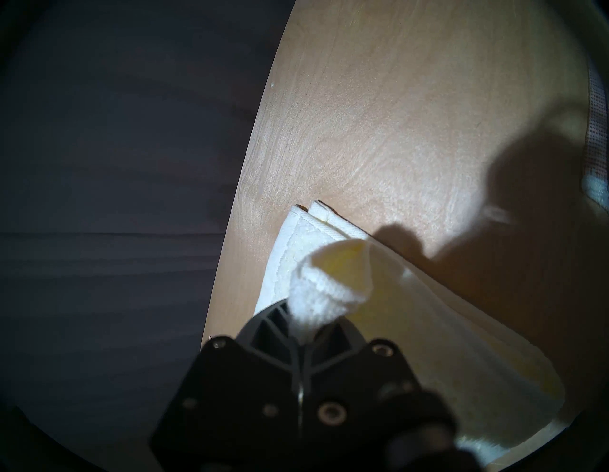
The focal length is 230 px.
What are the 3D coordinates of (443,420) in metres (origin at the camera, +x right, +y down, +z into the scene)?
(0.033, 0.043, 0.045)

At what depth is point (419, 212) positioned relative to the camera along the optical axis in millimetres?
118

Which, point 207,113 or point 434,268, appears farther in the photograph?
point 207,113

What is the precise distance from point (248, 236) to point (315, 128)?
0.13 metres

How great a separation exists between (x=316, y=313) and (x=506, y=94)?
0.427 ft

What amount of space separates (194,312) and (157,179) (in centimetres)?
64.0

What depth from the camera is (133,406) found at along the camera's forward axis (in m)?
1.08

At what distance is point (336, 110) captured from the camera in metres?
0.16

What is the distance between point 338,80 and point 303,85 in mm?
38

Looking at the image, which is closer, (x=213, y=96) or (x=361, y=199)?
(x=361, y=199)

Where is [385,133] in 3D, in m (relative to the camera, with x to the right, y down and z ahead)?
(0.050, -0.059, 0.131)

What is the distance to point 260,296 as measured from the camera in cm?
21.0

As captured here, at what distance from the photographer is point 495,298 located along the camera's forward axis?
9.2 centimetres

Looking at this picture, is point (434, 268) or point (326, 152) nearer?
point (434, 268)

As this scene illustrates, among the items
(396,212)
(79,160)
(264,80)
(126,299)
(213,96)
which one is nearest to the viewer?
(396,212)

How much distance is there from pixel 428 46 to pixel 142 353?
1333 millimetres

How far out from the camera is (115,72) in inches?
17.82

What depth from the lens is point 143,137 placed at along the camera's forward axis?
0.59 m

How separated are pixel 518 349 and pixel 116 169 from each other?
83.1 centimetres

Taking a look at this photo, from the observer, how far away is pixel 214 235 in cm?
89.9

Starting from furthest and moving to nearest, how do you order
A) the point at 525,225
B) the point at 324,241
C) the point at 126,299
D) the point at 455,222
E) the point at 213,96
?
1. the point at 126,299
2. the point at 213,96
3. the point at 324,241
4. the point at 455,222
5. the point at 525,225

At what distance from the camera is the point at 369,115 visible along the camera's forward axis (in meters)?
0.14

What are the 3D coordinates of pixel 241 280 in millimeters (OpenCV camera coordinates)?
(-67, 51, 255)
